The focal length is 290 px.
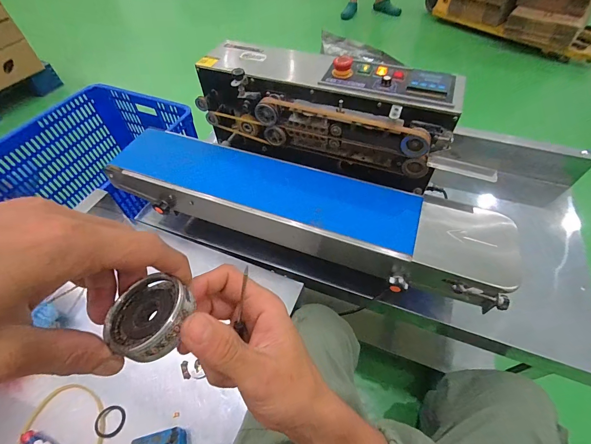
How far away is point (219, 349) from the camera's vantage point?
0.550 ft

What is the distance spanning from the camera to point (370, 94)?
0.547 meters

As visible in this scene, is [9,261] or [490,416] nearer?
[9,261]

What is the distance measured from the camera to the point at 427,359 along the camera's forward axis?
1.081 meters

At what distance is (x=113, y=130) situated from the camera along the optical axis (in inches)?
41.99

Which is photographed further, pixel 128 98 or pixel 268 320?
pixel 128 98

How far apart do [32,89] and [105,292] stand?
2558 mm

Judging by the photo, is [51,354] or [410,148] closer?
[51,354]

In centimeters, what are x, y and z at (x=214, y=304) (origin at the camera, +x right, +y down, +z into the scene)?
(-6.2, 6.3, 22.4)

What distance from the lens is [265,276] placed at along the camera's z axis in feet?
2.022

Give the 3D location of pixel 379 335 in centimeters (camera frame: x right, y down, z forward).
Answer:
(33.7, 45.5, 118.0)

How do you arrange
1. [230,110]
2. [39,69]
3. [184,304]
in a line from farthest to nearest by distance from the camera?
[39,69] > [230,110] > [184,304]

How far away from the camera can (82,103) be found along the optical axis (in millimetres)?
961

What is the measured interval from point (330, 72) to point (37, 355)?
0.616 meters

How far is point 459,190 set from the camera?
30.43 inches

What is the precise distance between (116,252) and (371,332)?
3.951 ft

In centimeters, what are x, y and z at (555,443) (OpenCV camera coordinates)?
(36.8, 31.4, 41.6)

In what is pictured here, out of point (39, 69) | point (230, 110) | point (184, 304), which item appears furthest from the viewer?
point (39, 69)

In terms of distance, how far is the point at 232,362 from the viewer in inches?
6.69

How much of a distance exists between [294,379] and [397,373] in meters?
0.873

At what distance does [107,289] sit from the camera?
0.605 feet

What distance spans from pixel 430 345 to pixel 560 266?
0.576 meters

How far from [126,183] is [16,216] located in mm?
588
